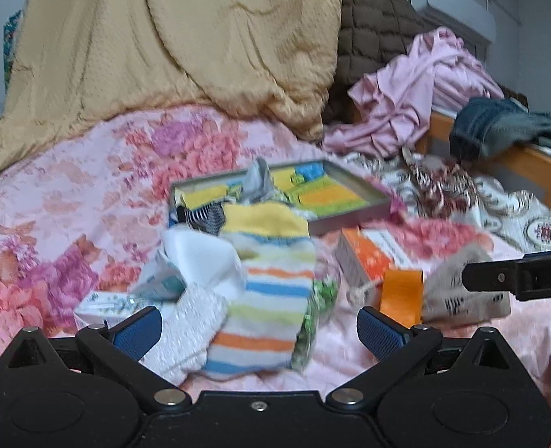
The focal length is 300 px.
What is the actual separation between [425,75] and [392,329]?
746mm

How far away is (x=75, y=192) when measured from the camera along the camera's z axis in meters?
0.493

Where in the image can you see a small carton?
(106, 306)

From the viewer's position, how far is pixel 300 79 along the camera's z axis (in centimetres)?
81.5

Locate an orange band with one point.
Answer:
[402,296]

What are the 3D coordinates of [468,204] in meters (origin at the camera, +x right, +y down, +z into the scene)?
(0.330, -0.036, 0.440)

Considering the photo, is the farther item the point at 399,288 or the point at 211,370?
the point at 399,288

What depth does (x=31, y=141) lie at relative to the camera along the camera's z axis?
0.577m

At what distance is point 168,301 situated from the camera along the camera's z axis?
0.939 ft

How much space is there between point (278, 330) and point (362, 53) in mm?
868

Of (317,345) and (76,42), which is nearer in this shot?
(317,345)

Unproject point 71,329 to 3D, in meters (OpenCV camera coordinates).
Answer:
(-0.223, 0.114, 0.264)

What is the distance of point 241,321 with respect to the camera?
0.241 meters

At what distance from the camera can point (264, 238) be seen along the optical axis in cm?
30.7

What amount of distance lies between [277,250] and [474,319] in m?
0.238

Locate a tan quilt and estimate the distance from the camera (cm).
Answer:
(175, 38), 82.4 cm

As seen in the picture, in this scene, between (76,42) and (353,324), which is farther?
(76,42)

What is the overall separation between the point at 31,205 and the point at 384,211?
59.5 cm

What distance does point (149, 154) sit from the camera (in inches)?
26.60

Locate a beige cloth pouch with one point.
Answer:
[467,294]

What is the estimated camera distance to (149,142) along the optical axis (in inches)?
27.35

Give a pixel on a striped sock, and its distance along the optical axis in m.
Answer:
[268, 281], 0.263 m

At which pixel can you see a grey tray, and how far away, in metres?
(353, 216), 0.477 metres
